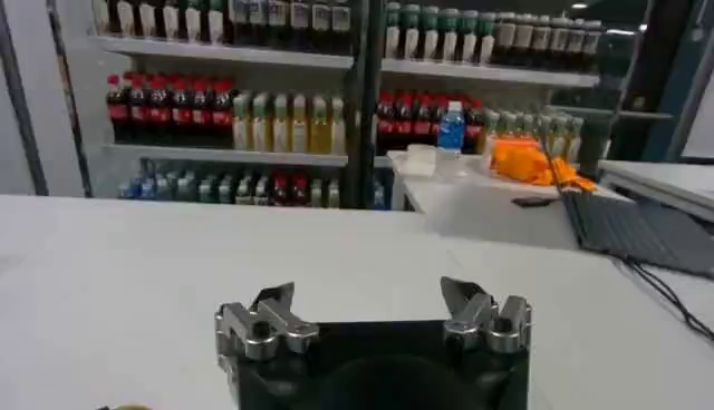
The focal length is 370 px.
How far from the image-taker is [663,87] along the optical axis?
90.59 inches

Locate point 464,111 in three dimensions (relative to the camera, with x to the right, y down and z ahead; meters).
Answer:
(0.405, -0.393, 1.449)

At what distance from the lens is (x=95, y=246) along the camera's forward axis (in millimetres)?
533

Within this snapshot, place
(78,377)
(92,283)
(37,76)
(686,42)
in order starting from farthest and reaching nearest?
(686,42)
(37,76)
(92,283)
(78,377)

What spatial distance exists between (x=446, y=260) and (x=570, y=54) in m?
1.296

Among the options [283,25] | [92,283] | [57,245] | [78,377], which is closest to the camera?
[78,377]

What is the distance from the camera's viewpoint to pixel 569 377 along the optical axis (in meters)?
0.361

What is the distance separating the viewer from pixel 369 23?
1.186m

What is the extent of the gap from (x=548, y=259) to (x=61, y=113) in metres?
2.241

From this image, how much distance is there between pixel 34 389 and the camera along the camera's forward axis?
305 mm

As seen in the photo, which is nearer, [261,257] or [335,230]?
[261,257]

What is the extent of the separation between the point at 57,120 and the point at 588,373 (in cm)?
236.1

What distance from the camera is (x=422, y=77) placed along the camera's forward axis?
5.209 feet

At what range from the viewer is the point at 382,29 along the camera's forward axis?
120.5 centimetres

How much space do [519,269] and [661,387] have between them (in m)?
0.229

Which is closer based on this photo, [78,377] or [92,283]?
[78,377]

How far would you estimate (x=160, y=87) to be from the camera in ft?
4.320

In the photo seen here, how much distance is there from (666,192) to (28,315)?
1521mm

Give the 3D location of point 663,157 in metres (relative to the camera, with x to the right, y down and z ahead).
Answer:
(1.923, -0.346, 2.329)

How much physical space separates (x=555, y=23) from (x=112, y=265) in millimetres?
1601

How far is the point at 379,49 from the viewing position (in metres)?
1.217

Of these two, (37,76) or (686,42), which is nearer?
(37,76)

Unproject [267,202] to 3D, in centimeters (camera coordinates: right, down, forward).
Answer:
(-37.0, -3.8, 145.1)
